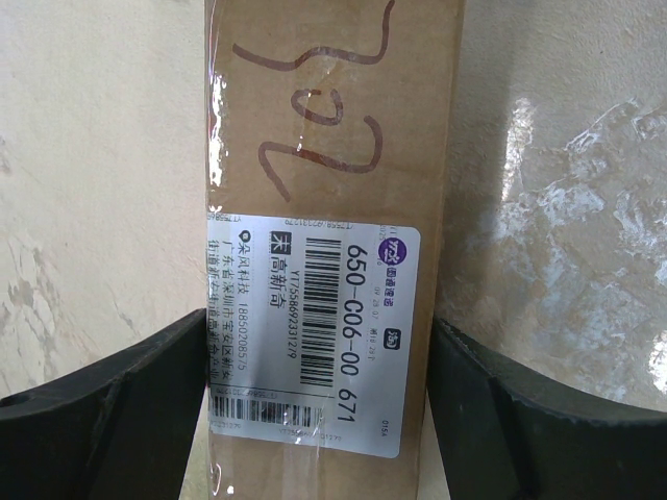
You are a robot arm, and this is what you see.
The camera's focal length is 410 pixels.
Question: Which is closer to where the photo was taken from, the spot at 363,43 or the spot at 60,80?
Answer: spot at 363,43

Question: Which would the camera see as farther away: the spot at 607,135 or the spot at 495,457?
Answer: spot at 607,135

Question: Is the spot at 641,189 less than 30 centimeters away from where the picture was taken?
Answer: Yes.

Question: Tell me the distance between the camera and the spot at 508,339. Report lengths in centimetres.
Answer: 17.4

